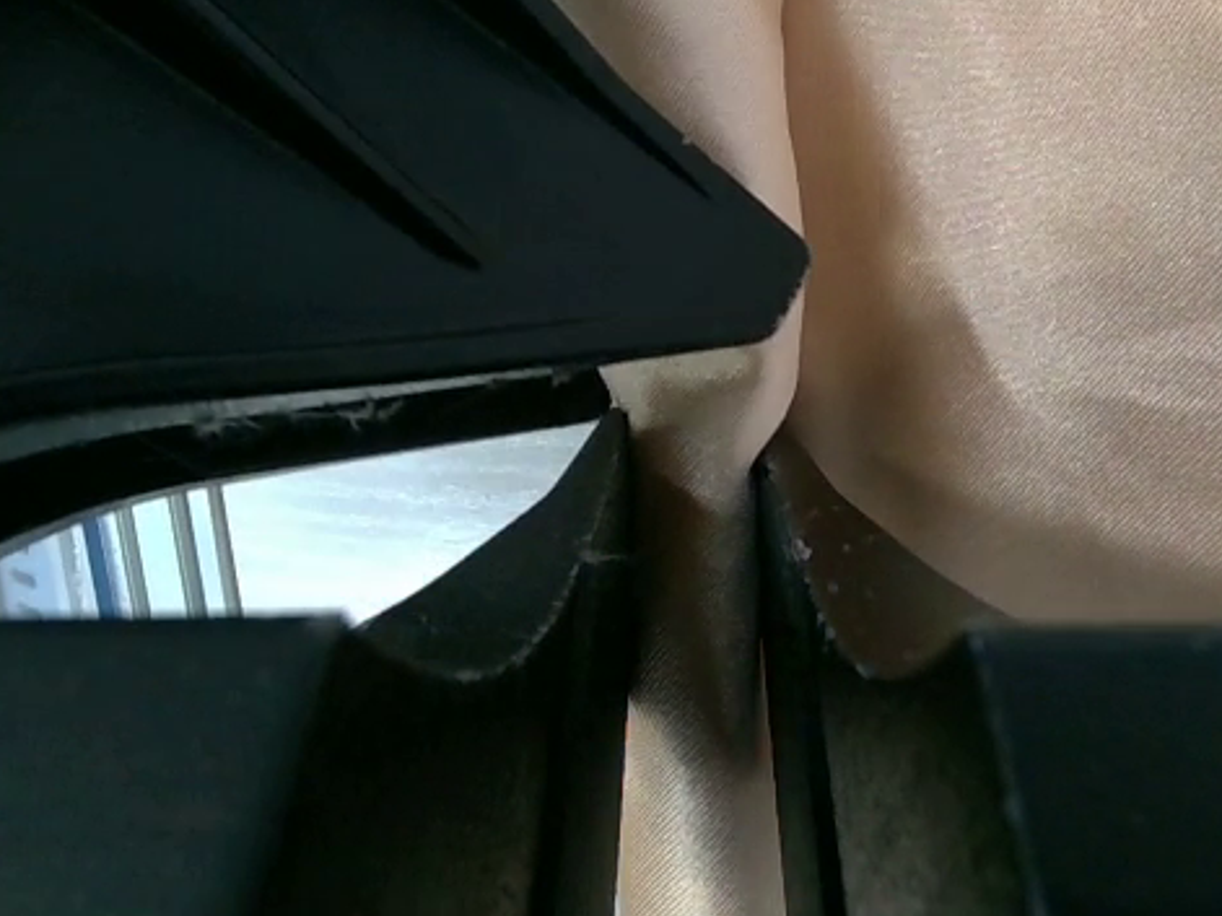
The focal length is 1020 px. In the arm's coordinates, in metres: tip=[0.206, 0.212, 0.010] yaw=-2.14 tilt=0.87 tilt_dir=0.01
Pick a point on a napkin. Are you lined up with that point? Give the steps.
Napkin: at (1129, 151)
Where the gripper would land if lowered vertically: (695, 450)
Error right in the picture ≈ 0.056 m
Error up in the picture ≈ 0.044 m
Picture right, in the arm's axes = (cos(yaw), sin(yaw)) = (cos(-2.14), sin(-2.14)) = (-0.539, -0.842)
Picture up, in the arm's axes = (-sin(yaw), cos(yaw)) = (0.842, -0.539)
Move = error right × picture right + error up × picture up = 0.056 × (-0.539, -0.842) + 0.044 × (0.842, -0.539) = (0.007, -0.071) m
New position = tip + move = (0.206, 0.212) + (0.007, -0.071) = (0.213, 0.141) m
Distance to move = √(0.007² + (-0.071)²) = 0.071 m
Lined up (within 0.02 m)? 0.071 ≥ 0.02, so no
